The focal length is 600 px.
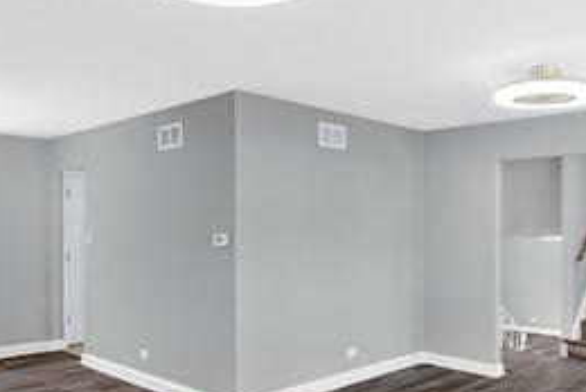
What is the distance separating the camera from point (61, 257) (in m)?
7.22

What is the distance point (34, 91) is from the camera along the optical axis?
4672 mm

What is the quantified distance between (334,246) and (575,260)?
356 cm

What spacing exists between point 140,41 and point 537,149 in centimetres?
372

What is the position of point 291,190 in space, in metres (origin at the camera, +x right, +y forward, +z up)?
(0.00, 5.01, 0.04)

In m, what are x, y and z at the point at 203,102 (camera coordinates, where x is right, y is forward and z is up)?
(-0.71, 4.92, 0.75)

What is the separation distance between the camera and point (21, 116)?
5717 mm

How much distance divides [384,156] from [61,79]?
3033mm

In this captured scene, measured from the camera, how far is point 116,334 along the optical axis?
5.86 meters

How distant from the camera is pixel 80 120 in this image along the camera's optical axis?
5.91 m

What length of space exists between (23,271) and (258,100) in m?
3.87

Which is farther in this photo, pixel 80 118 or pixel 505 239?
pixel 505 239

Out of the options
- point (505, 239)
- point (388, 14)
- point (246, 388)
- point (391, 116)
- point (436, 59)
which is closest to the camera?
point (388, 14)

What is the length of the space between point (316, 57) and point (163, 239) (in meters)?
2.37

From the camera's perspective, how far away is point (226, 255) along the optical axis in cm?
461

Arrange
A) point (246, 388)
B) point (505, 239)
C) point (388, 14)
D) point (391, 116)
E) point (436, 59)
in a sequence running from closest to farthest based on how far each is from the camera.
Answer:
1. point (388, 14)
2. point (436, 59)
3. point (246, 388)
4. point (391, 116)
5. point (505, 239)

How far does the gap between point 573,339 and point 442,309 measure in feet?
6.44

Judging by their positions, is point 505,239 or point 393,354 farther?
point 505,239

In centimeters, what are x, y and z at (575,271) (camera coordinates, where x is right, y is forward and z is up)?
(345, 714, -93)

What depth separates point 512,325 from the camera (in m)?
7.67

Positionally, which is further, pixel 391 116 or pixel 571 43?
pixel 391 116

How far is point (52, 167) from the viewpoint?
23.5 ft

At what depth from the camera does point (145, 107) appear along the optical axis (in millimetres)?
5238
